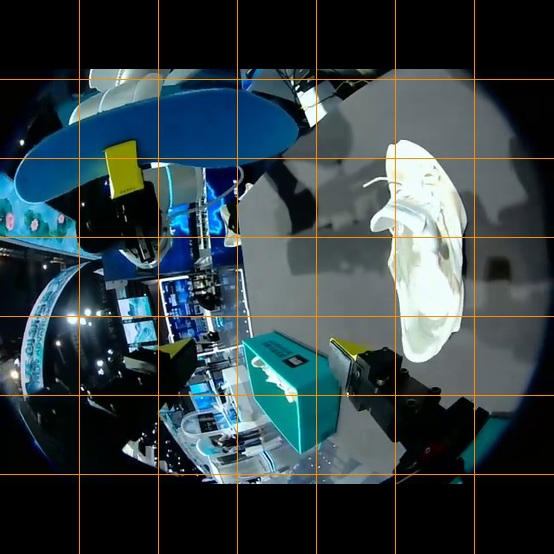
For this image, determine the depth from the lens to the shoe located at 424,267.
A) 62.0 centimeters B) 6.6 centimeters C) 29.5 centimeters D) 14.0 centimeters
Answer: D) 14.0 centimeters
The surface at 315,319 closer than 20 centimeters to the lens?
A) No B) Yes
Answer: A) No
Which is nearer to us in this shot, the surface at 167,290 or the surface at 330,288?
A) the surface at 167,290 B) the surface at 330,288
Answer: B) the surface at 330,288
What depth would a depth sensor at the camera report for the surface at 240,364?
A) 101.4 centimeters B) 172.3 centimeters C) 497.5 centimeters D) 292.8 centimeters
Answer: C) 497.5 centimeters
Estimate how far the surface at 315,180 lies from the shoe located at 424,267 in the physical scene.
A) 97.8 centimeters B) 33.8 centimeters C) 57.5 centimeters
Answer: B) 33.8 centimeters
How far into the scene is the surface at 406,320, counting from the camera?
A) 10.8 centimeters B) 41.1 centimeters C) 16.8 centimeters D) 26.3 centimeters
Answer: C) 16.8 centimeters
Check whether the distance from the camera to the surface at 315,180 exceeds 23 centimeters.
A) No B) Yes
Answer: B) Yes
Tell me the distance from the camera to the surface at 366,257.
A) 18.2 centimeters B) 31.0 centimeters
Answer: B) 31.0 centimeters
